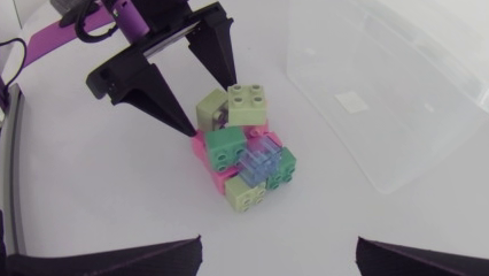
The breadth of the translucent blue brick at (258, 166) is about 4 centimetres.
